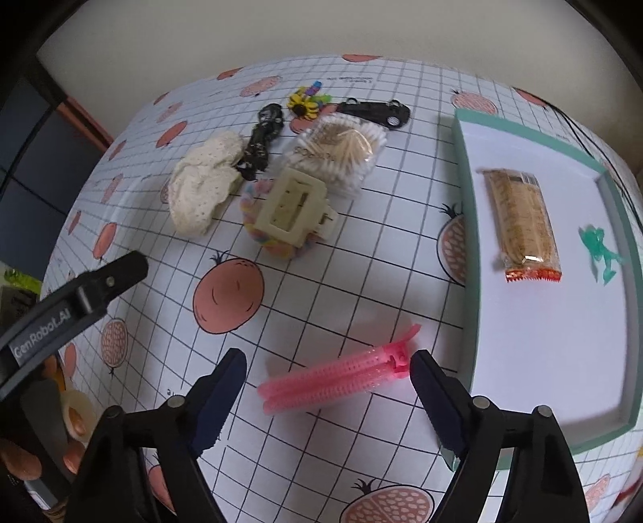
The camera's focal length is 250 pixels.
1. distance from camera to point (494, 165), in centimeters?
17.2 cm
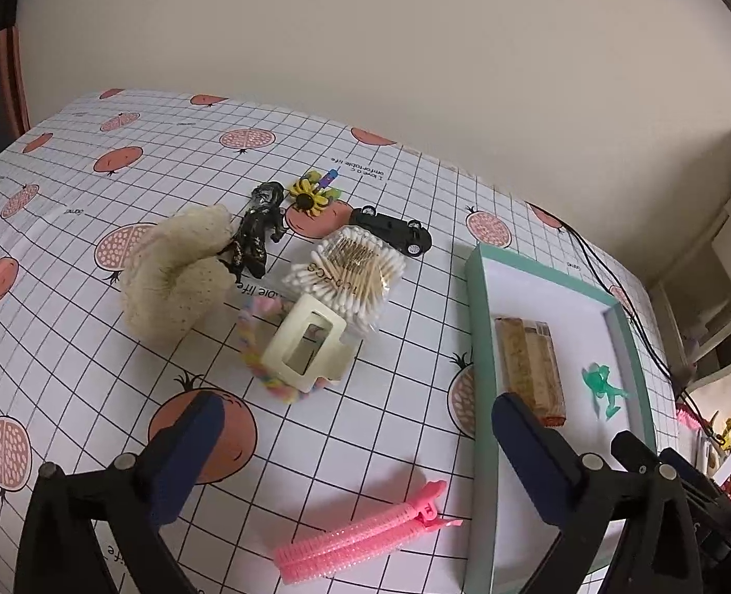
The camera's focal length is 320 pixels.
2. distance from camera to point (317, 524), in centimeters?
14.6 cm
